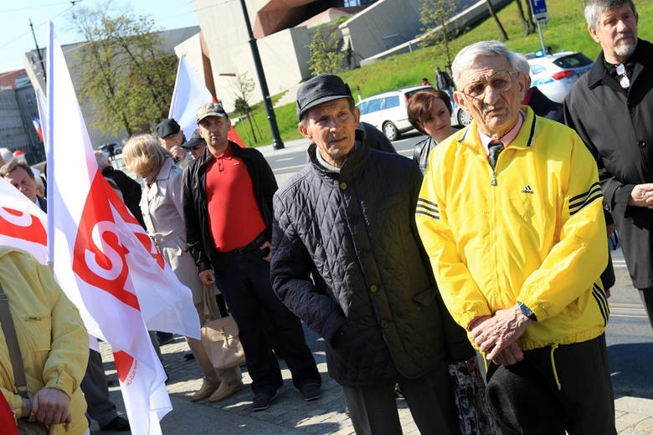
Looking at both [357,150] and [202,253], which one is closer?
[357,150]

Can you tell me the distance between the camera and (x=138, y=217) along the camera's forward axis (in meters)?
8.31

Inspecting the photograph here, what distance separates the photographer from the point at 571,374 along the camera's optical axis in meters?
2.86

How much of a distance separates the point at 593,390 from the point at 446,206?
0.86 meters

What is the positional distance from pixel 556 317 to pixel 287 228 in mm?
1300

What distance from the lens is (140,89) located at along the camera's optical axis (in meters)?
54.8

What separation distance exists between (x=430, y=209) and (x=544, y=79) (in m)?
19.2

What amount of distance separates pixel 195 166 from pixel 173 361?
2761 millimetres

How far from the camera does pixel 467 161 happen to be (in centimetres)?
302

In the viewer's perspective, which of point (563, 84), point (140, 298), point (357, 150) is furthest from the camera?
point (563, 84)

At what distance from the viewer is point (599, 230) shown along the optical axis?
2816 millimetres

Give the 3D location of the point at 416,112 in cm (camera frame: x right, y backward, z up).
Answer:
(57, -498, 67)

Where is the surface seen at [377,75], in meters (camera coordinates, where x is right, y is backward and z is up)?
(2.90, -45.00, 8.13)

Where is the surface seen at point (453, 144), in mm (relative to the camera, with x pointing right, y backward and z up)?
(501, -3102, 289)

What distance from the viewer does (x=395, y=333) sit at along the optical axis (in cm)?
335

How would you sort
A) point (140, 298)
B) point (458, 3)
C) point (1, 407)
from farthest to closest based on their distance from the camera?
point (458, 3)
point (140, 298)
point (1, 407)

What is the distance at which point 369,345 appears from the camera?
340 centimetres

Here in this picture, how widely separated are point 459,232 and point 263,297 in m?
3.03

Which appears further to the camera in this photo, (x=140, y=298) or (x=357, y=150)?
(x=140, y=298)

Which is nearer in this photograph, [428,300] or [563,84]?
[428,300]

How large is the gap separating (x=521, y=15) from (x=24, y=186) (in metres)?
37.3

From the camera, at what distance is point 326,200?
3479 mm

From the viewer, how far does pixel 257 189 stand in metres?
5.80
